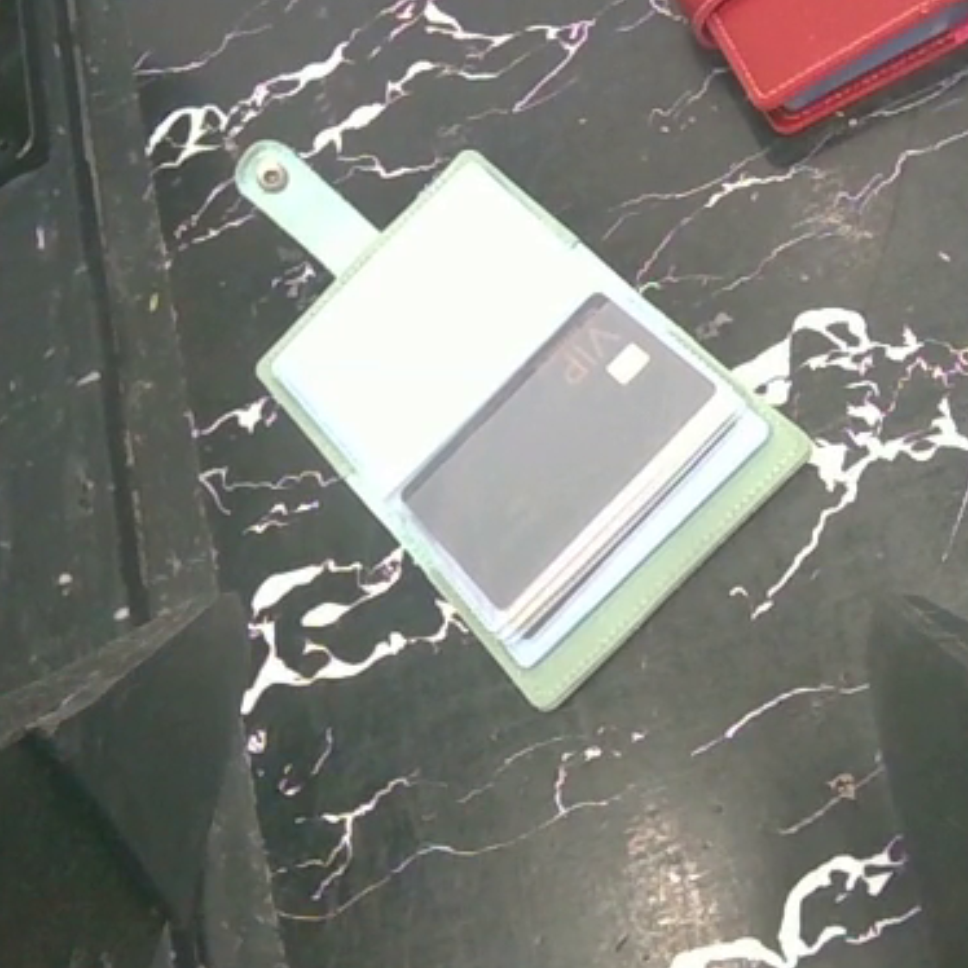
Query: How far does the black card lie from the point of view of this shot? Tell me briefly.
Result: The camera is separated from the black card by 320 mm.
